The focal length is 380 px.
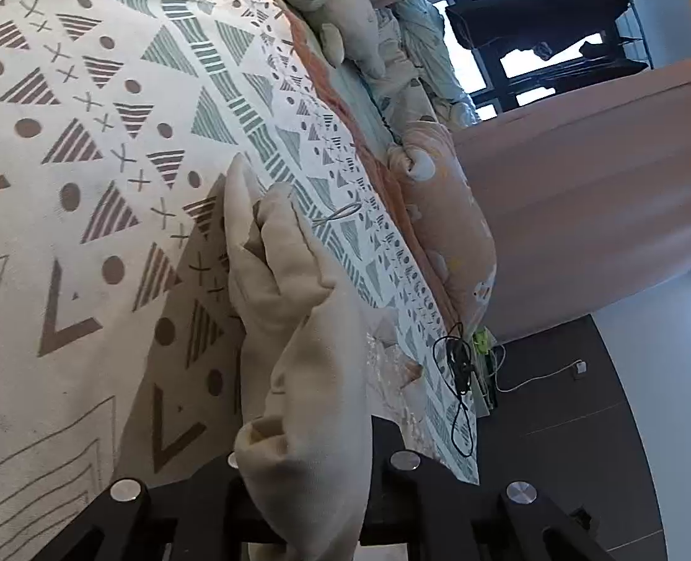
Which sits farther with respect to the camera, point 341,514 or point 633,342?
point 633,342

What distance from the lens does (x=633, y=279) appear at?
1.653m

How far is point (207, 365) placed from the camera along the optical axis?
0.200 metres

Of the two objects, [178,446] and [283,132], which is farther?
[283,132]

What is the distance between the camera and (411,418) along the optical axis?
0.486 meters

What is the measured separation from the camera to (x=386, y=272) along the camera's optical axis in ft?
2.170

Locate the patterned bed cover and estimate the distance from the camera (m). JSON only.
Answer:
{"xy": [31, 117], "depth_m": 0.126}

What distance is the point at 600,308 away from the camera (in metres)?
1.802

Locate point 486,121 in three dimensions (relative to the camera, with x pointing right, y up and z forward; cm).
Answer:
(57.8, 64.5, 138.5)

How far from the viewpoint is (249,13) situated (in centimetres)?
42.8

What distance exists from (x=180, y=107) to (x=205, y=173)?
0.198ft

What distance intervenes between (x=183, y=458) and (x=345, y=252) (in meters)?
0.366

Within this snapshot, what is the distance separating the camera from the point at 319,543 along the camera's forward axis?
59mm

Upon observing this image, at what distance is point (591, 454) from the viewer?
1.327 m

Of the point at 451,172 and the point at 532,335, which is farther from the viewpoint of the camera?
the point at 532,335

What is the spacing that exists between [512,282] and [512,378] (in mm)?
516

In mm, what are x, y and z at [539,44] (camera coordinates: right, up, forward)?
(945, 1121, 1398)

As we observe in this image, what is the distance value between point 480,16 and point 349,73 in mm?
836
